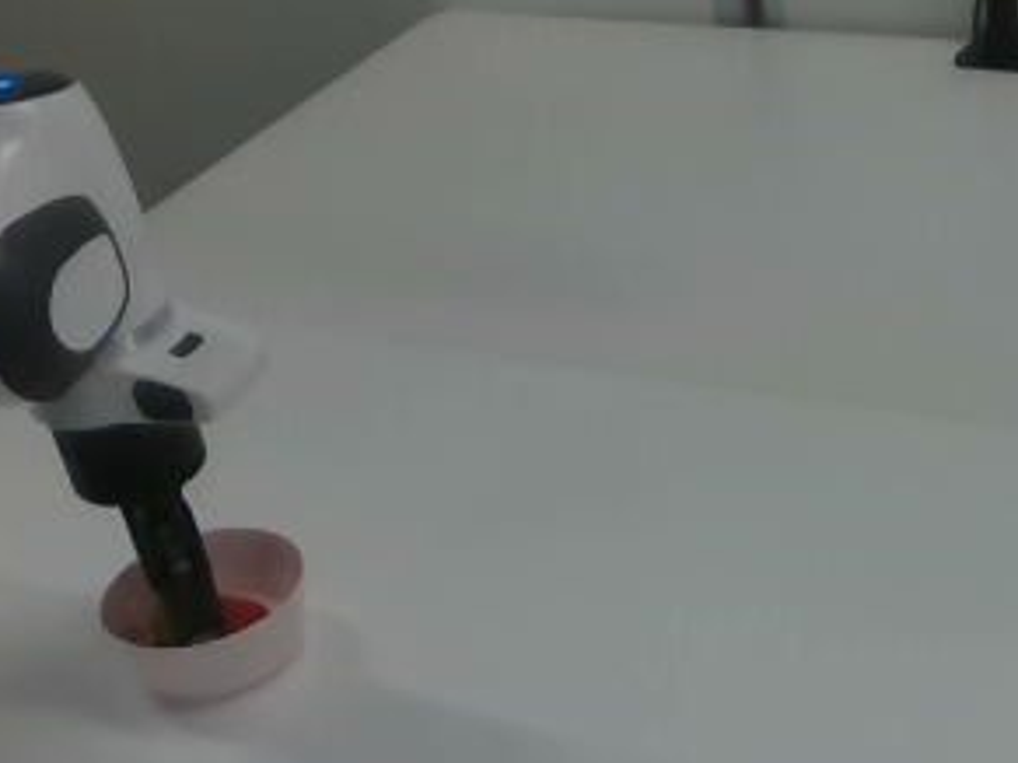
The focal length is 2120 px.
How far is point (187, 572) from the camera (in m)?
1.151
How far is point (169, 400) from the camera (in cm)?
109.8
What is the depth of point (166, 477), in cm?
115.3
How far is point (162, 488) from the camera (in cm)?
115.4
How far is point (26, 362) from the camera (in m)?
0.996
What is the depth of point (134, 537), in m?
1.181
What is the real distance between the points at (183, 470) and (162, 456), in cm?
1.8
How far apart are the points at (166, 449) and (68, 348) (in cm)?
14.4
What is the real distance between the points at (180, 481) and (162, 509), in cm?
1.8
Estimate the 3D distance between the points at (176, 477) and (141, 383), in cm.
7.9
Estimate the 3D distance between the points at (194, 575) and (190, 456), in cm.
6.6
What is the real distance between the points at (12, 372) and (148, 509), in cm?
17.6
